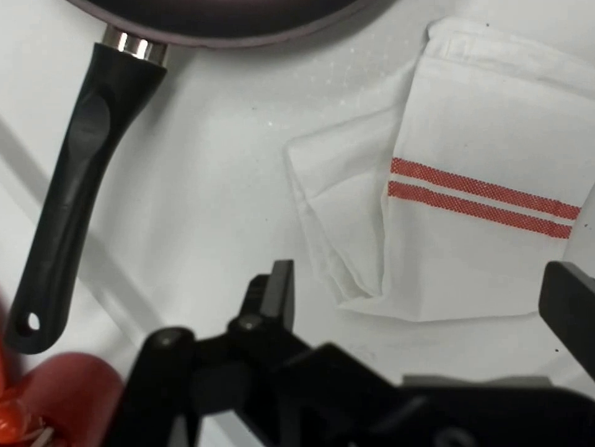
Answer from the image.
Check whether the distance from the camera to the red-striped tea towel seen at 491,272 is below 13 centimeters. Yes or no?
no
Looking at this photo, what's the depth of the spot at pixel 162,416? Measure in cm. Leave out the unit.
8.6
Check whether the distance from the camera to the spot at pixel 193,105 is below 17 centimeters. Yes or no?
no
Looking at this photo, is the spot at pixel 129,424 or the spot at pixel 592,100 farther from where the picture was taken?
spot at pixel 592,100
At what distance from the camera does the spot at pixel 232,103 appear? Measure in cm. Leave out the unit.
32.6
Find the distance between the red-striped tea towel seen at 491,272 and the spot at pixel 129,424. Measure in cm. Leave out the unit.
28.0
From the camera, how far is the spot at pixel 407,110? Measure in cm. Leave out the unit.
27.6
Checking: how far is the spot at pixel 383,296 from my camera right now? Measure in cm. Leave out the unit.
30.0
